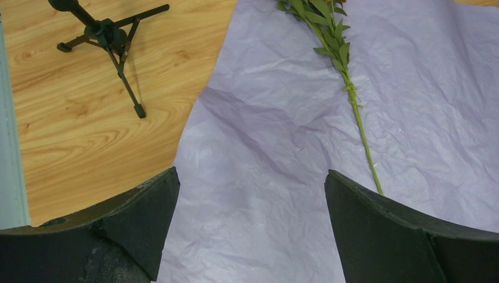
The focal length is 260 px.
Prompt: Would the gripper have to move left or right to meet the lilac paper sheet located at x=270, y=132?
Response: With the gripper as reference, the lilac paper sheet sits to the right.

Prompt: The lilac paper sheet — how far ahead of the fingertips along the approach axis (cm)? Roughly is fine.
Response: Projected onto the approach axis, the distance from the fingertips to the lilac paper sheet comes to 15 centimeters.

